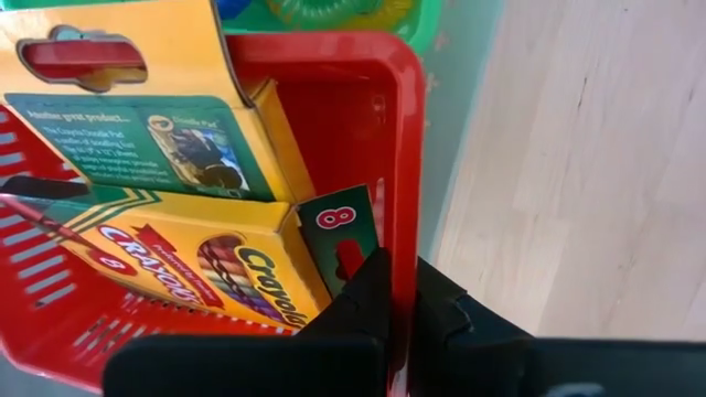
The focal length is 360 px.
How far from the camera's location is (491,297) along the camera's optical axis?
1.006ft

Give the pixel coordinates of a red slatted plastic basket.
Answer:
(397,165)

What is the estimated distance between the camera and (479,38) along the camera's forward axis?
0.27m

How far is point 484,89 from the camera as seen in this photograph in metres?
0.27

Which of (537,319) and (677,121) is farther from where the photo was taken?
(537,319)

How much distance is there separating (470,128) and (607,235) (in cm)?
13.2

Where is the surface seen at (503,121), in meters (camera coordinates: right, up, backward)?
(0.114, 0.062, -0.275)

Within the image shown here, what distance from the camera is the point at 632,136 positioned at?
25.2cm

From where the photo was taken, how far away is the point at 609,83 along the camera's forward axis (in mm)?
250

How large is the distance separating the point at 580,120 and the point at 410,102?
0.828 feet

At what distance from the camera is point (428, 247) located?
31.3 cm

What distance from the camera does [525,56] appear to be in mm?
261

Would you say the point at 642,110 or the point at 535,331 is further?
the point at 535,331

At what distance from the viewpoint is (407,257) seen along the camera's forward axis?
0.08 meters

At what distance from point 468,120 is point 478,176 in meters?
0.05

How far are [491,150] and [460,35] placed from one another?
3.58 inches

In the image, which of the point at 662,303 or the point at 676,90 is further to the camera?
the point at 662,303

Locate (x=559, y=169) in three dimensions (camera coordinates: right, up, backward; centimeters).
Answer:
(15.5, 2.5, -27.1)
